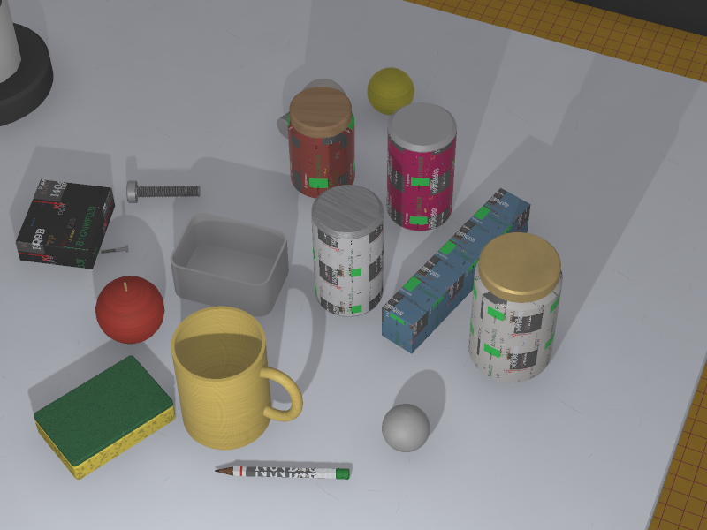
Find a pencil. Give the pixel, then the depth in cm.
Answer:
[286, 472], 134.2 cm

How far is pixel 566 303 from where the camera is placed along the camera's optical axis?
1471mm

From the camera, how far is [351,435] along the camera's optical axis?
1.377 m

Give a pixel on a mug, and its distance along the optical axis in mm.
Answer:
(232, 398), 1310 mm

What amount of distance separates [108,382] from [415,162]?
353 millimetres

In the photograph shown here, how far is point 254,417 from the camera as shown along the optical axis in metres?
1.348

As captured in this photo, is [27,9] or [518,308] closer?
[518,308]

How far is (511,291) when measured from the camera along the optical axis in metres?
1.312

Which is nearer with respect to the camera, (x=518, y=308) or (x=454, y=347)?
(x=518, y=308)

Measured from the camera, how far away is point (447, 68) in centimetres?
168.4

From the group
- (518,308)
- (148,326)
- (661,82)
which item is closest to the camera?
(518,308)

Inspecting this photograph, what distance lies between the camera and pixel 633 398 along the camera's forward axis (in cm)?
140.0

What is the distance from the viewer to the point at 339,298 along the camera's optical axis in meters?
1.437

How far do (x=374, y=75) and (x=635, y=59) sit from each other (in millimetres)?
1417

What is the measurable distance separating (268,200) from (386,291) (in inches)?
6.62

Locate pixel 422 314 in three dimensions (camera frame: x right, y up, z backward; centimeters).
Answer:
(6.4, -4.5, -140.9)

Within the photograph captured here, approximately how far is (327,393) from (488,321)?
16.8cm

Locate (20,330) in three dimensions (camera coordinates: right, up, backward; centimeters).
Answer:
(-31.7, -6.3, -145.6)

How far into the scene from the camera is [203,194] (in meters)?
1.566
